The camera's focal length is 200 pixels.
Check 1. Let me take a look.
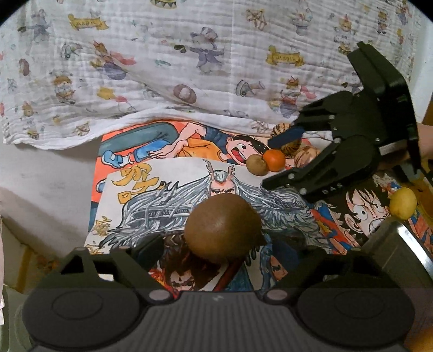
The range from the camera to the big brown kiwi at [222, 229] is 5.5 in.
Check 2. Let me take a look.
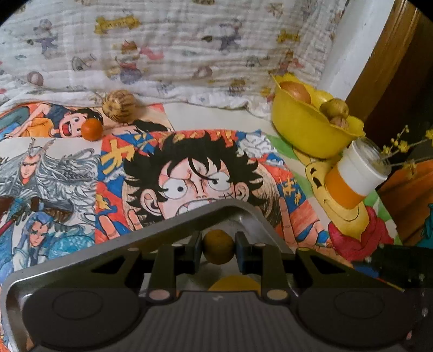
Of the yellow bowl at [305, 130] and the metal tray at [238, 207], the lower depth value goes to the metal tray.
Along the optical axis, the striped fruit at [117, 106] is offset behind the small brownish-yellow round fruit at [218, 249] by 4.4 in.
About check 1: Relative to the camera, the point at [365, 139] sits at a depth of 5.9 in.
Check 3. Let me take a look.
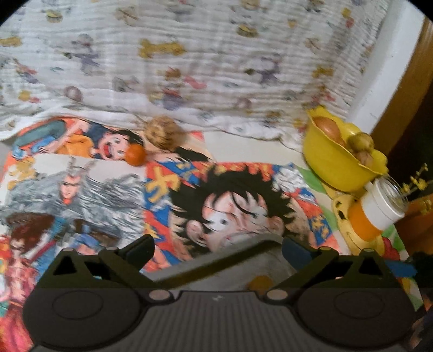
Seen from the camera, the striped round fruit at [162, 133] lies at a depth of 11.4 in.
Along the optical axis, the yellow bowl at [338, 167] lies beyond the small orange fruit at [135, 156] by 1.8 in.
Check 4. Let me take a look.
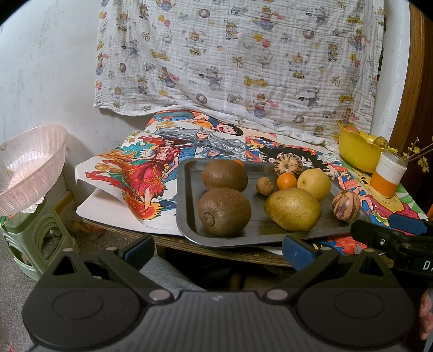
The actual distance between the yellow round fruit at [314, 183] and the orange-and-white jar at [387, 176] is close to 10.6 in.
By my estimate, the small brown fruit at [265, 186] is 11.8 in from the camera.
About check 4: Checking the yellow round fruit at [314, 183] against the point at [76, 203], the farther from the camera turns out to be the point at [76, 203].
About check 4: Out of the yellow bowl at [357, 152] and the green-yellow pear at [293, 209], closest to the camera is the green-yellow pear.
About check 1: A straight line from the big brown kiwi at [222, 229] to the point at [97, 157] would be 8.4 in long.
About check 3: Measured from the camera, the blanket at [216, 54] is 10.6 in away.
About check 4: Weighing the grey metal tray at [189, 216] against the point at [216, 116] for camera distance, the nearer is the grey metal tray at [189, 216].
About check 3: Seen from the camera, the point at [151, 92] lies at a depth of 11.5 in.
